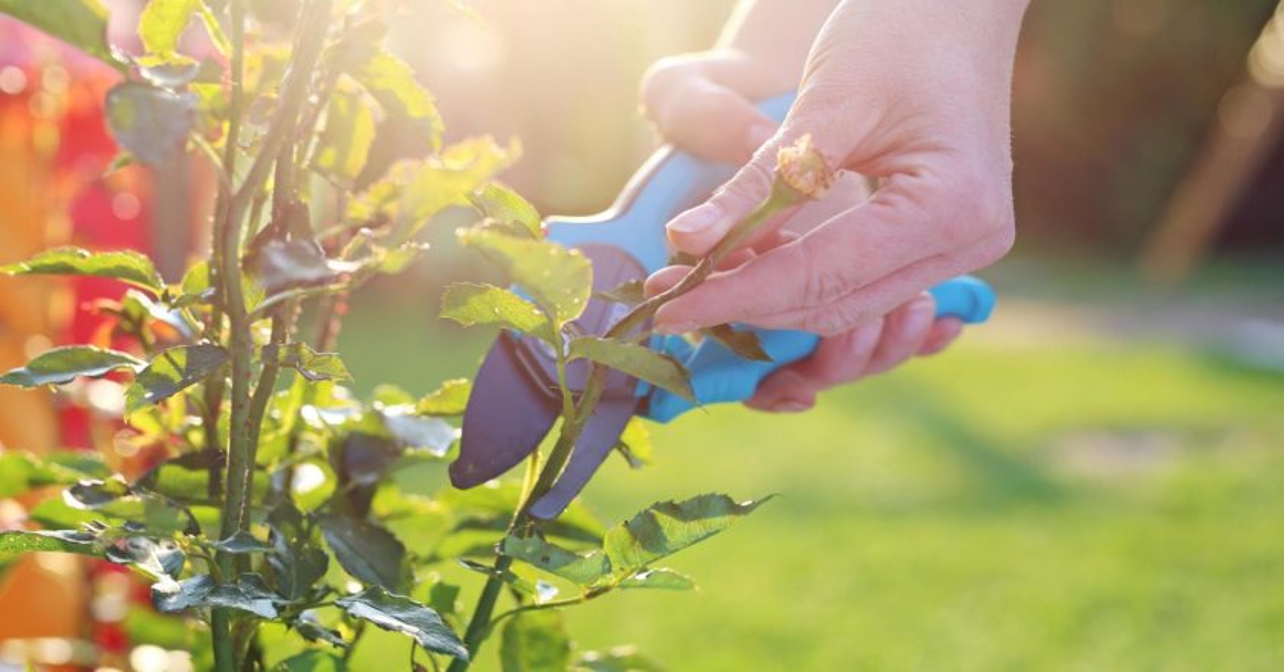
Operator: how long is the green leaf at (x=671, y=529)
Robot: 4.9 cm.
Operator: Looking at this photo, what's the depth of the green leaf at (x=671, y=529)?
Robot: 64.2 cm.
